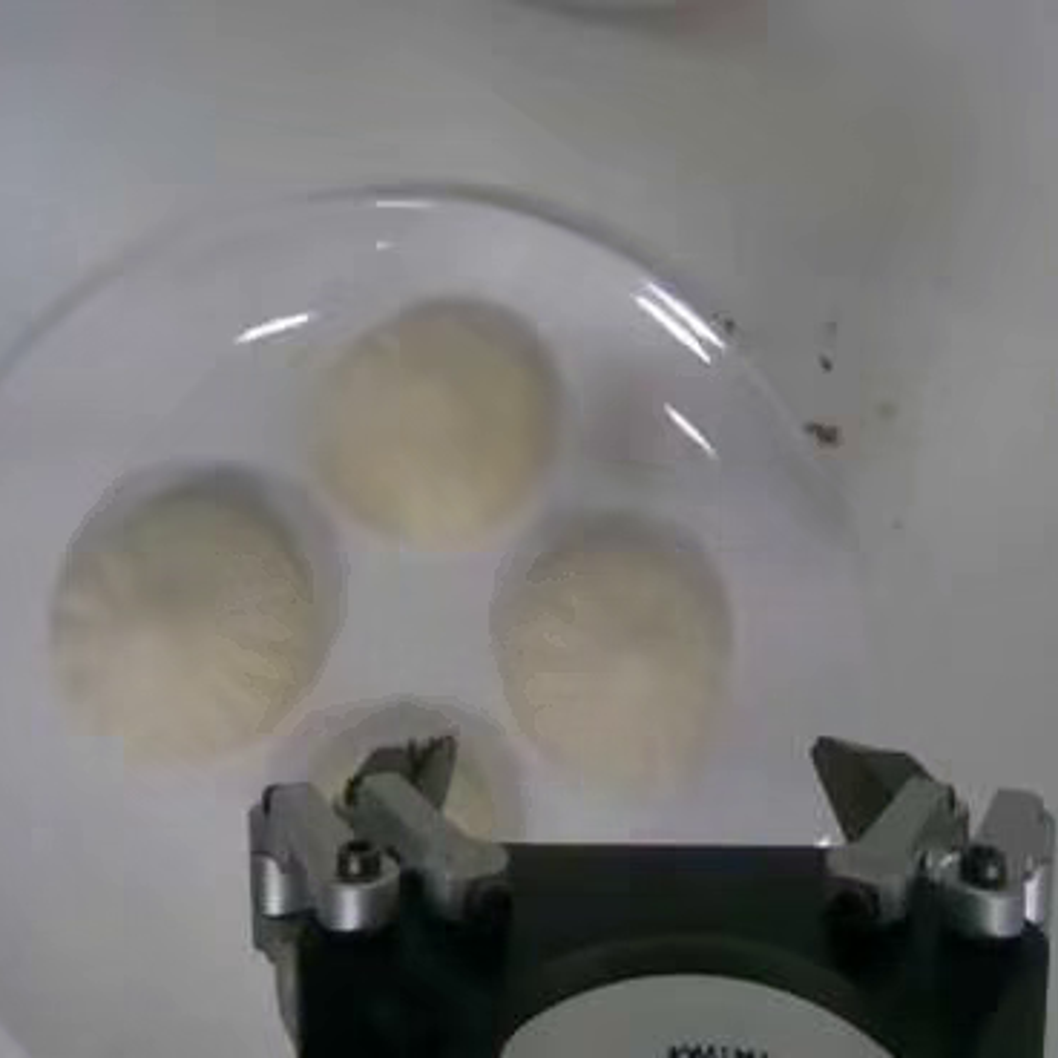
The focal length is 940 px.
The distance between the lens and the plate is 28.9 cm.
The width across one of the buns works out to 8.5 cm.
The photo places the buns at a depth of 33.3 cm.
